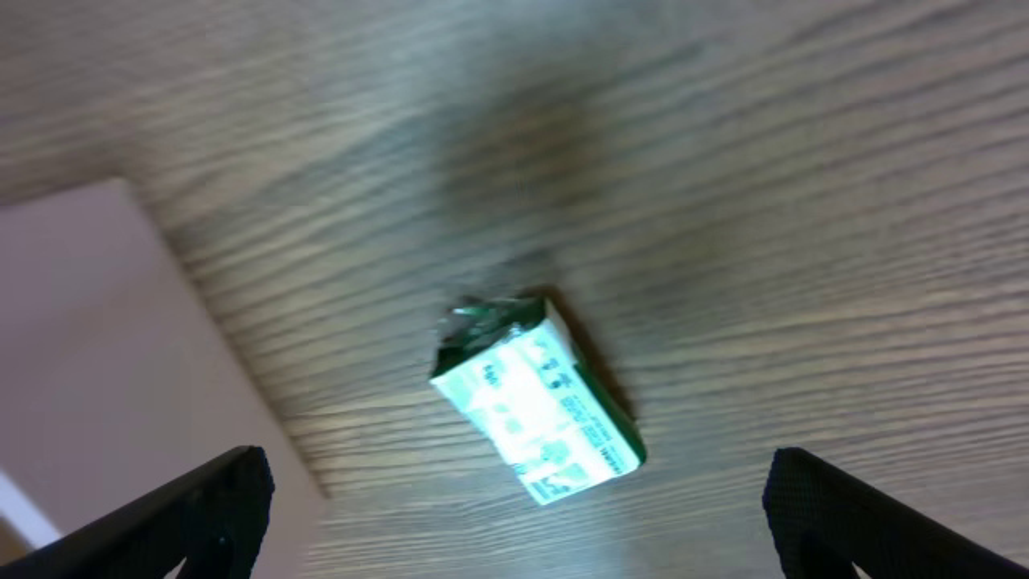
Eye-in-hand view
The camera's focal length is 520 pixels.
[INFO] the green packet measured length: 0.095m
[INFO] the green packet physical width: 0.052m
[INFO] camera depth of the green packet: 0.210m
